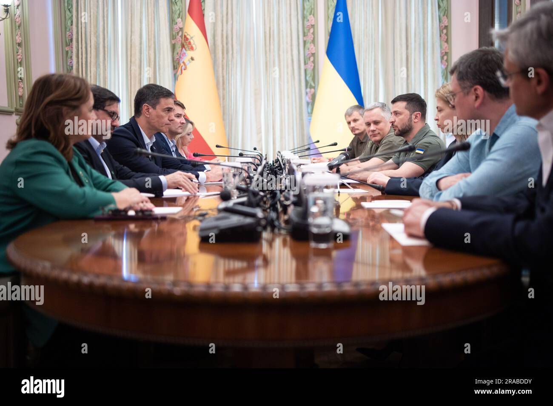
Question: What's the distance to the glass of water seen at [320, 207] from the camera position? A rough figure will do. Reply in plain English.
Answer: The glass of water seen at [320, 207] sits 2.0 meters from the camera.

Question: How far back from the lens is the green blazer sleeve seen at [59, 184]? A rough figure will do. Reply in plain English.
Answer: The estimated depth of the green blazer sleeve seen at [59, 184] from the camera is 2.4 meters.

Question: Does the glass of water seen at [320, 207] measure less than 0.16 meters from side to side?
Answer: yes

